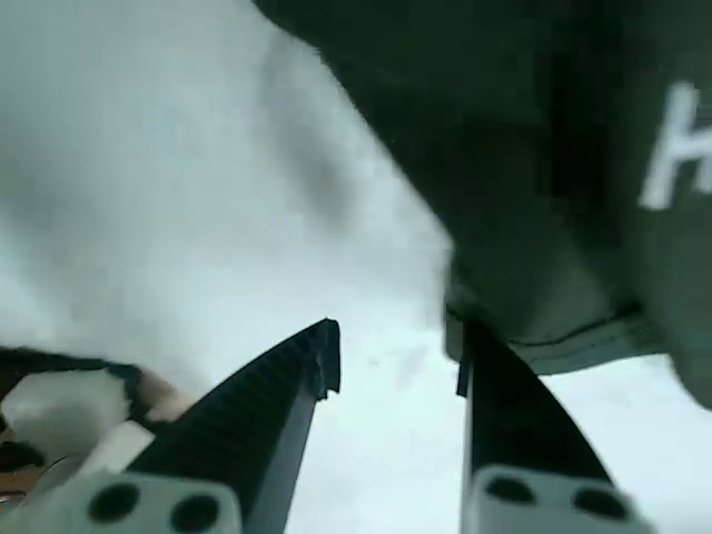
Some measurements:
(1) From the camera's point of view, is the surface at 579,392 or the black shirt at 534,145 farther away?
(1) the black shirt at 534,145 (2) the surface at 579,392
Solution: (2)
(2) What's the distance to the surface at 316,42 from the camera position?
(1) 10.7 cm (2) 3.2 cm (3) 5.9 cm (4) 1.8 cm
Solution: (1)
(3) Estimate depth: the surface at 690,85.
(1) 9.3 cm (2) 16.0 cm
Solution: (1)
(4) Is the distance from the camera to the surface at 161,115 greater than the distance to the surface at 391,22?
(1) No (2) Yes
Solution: (2)
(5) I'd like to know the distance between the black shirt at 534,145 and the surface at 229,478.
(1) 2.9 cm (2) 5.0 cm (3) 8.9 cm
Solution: (3)
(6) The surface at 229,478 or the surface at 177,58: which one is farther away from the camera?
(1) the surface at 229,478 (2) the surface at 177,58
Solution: (2)
